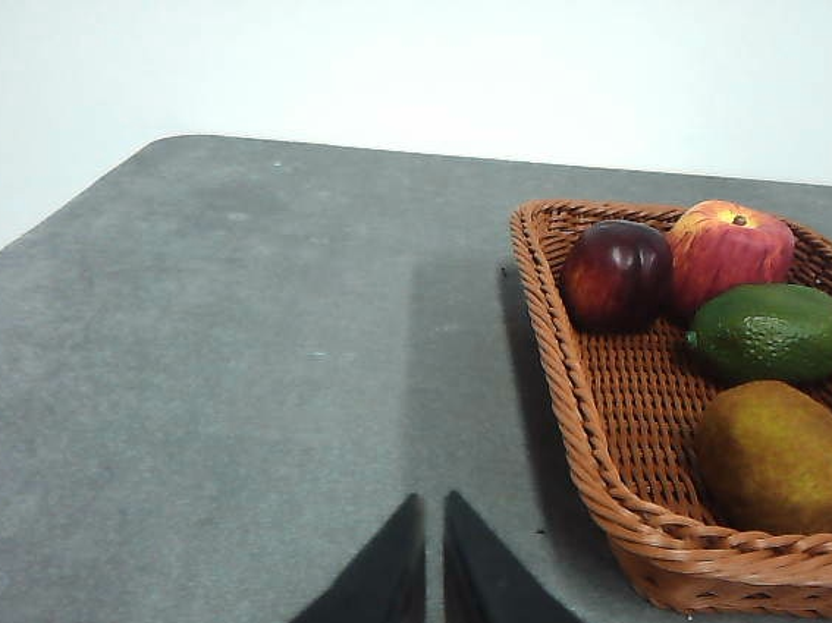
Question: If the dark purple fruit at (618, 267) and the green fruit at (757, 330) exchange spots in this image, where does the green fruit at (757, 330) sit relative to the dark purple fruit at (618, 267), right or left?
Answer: Left

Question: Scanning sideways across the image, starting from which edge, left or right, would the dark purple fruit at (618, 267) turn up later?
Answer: Left

